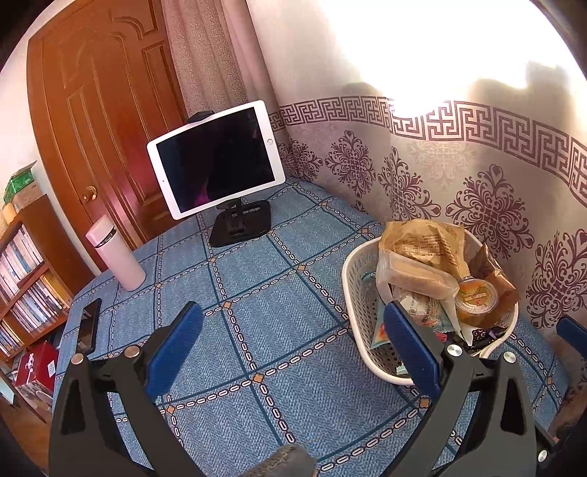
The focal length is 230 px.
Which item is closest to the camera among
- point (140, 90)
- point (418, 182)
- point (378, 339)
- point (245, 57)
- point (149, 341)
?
point (149, 341)

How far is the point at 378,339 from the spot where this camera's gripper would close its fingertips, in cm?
10.9

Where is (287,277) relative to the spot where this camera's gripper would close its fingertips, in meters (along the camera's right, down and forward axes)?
(-0.006, 0.020, 0.201)

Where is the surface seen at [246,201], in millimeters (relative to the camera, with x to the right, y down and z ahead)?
(-117, -103, 574)

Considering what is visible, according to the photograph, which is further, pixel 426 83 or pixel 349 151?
pixel 349 151

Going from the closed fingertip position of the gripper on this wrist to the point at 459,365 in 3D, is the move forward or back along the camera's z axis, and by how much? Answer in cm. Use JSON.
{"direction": "back", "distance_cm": 7.8}

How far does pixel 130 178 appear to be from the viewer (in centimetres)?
77.8

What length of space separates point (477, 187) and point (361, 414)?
0.29m

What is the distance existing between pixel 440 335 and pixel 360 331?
0.07 m

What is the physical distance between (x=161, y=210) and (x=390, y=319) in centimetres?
104.8

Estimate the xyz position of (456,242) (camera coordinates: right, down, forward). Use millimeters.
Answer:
(165, 2, 182)

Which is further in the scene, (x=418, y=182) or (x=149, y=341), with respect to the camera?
(x=418, y=182)

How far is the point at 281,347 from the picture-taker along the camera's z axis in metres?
0.24

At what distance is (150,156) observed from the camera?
34.5 cm

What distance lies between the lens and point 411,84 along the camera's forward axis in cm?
17.7

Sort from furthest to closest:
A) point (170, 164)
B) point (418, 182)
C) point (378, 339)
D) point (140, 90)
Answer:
point (140, 90)
point (170, 164)
point (418, 182)
point (378, 339)

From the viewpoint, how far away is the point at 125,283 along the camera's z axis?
377 millimetres

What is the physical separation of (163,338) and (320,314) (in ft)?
0.72

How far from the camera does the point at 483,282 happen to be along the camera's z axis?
153 mm

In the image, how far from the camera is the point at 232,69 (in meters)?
0.46

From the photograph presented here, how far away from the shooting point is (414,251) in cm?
19.2

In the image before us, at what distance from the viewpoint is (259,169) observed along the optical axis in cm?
39.9

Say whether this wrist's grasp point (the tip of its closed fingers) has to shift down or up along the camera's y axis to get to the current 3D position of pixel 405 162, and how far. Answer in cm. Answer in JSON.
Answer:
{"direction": "up", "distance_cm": 13.5}

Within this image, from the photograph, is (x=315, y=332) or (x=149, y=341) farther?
(x=315, y=332)

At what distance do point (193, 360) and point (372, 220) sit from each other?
0.37 m

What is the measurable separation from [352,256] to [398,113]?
0.587ft

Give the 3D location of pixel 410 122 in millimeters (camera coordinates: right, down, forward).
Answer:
(137, -136, 207)
